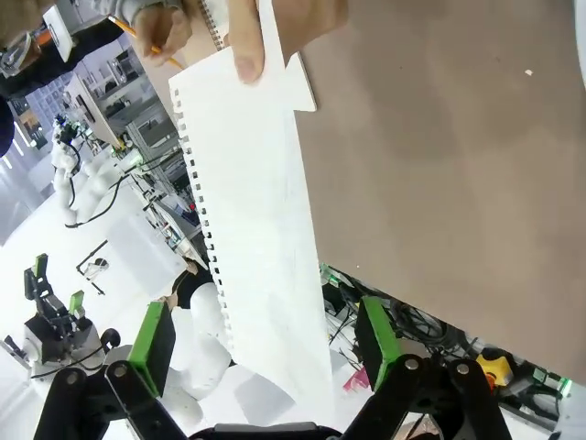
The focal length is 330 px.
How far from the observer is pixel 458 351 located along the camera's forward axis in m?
0.729

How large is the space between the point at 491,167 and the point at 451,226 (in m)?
0.098

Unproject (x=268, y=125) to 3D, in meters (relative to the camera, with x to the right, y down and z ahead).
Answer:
(-0.014, -0.057, 0.183)

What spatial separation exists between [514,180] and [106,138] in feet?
8.302

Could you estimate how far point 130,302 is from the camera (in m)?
2.584

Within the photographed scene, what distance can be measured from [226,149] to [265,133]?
0.032m

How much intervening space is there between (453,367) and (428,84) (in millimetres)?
227

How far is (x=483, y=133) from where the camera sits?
0.762ft

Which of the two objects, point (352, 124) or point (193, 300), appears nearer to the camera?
point (352, 124)

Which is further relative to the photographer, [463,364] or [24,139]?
[24,139]

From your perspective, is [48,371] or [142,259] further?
[142,259]

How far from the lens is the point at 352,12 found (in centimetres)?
24.0

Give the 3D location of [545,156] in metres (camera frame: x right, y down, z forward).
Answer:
(0.192, -0.054, 0.199)

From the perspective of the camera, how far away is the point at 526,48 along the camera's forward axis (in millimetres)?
159

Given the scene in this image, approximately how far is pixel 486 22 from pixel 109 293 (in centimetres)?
303.4

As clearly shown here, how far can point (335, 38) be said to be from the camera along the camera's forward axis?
0.901ft

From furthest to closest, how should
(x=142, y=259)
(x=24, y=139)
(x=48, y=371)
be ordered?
(x=24, y=139) > (x=142, y=259) > (x=48, y=371)

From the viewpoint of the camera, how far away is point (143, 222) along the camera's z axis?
2.678 m

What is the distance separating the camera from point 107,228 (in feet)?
8.575

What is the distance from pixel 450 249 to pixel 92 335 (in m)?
0.528

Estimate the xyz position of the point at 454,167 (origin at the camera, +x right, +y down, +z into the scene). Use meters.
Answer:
(0.148, -0.054, 0.279)

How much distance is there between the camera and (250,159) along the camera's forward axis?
195mm

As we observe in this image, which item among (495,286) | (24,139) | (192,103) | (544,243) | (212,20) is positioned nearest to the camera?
(192,103)
